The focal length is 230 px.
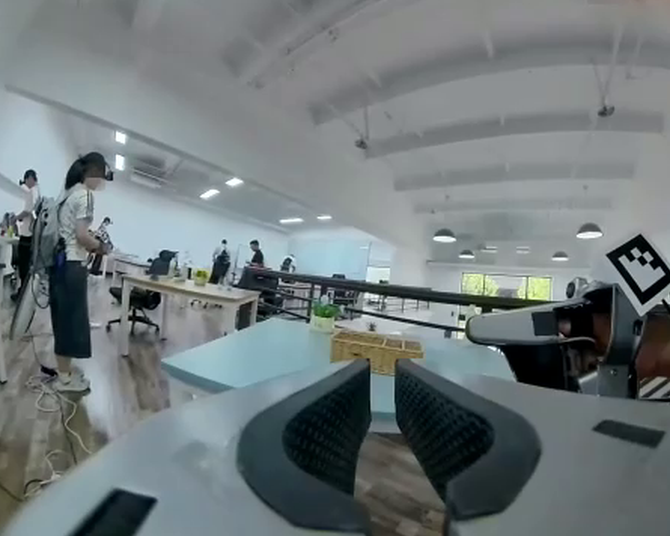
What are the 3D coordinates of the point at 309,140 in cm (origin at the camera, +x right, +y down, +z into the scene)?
(-48.7, -209.2, 349.5)

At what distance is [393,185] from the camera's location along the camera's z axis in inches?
214.51

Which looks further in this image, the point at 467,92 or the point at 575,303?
the point at 467,92

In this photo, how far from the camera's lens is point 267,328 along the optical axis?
3.491 feet

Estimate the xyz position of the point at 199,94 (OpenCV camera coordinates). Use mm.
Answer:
(-1705, -1980, 2161)

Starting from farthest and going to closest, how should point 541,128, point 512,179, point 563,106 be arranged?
point 512,179, point 541,128, point 563,106

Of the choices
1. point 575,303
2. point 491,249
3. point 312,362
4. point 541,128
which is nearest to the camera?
point 575,303

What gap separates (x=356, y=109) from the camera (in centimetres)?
287.0

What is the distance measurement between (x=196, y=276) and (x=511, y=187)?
5798mm

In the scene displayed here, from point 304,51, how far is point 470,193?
15.006 feet

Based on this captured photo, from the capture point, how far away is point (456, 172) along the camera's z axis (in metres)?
4.24

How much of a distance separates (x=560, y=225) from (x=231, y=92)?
7.23 meters

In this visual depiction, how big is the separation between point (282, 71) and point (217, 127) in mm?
1040

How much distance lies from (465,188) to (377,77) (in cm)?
338.0

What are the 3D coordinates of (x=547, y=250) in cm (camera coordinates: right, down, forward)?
(544.1, -36.3, 432.2)

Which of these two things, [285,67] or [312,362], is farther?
[285,67]

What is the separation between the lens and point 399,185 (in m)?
5.22

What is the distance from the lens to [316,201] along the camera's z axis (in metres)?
3.79

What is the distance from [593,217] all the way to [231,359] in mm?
7097

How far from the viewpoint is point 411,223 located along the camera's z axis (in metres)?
6.06

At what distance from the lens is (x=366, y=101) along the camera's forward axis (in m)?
2.73

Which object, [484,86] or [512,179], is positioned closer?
[484,86]

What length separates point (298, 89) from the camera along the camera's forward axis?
276.4 centimetres
